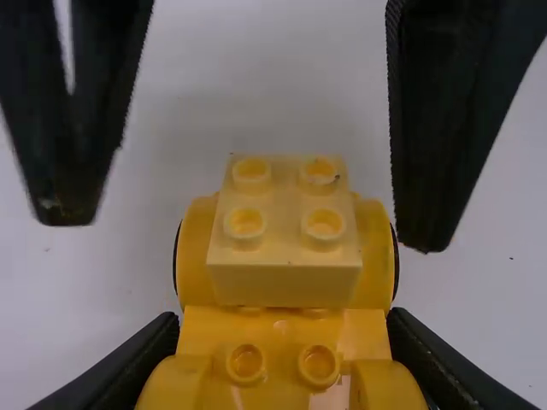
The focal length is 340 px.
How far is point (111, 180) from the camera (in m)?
0.137
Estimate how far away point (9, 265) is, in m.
0.115
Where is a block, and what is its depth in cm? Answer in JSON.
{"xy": [285, 247], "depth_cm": 6.6}
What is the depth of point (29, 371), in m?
0.095
